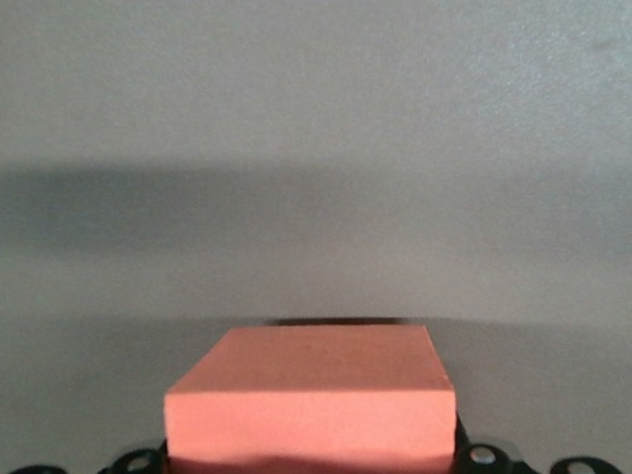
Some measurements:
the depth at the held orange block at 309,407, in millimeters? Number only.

109

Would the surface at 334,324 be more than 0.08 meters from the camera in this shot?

yes

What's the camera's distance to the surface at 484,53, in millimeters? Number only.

157

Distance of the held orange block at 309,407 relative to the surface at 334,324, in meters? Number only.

0.075

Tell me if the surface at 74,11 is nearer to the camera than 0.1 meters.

no

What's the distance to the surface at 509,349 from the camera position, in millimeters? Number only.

176

